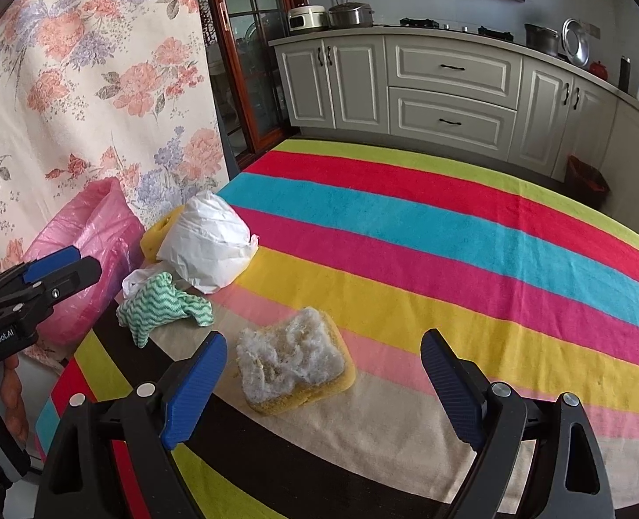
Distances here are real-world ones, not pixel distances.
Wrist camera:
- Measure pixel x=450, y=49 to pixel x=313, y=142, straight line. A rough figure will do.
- 1.24 m
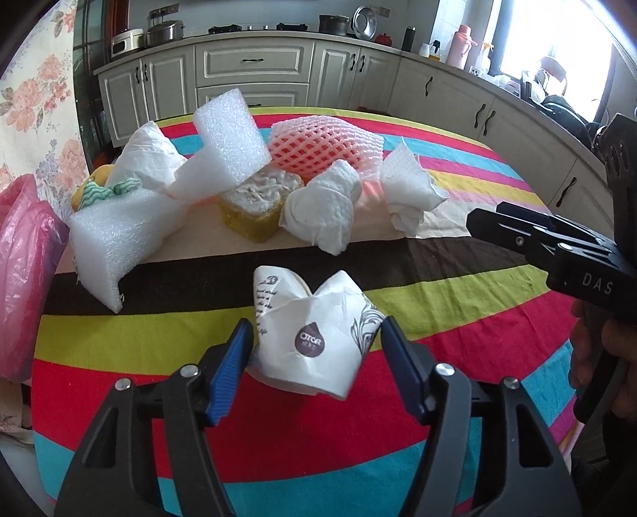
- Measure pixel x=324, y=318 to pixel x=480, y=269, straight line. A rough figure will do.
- 0.18 m
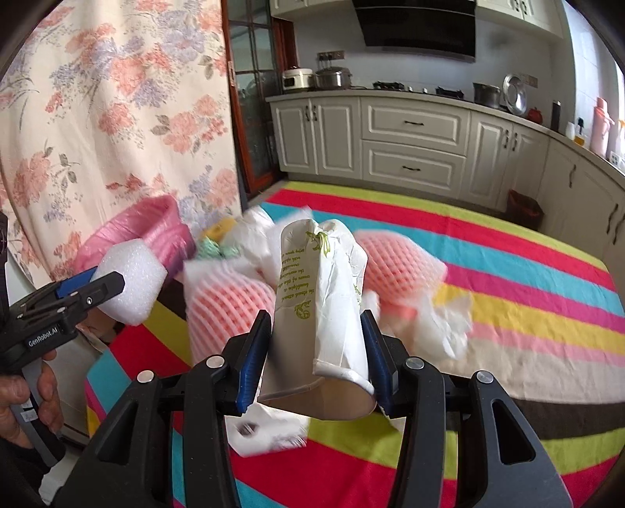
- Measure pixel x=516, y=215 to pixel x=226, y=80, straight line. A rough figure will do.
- 1.60 m
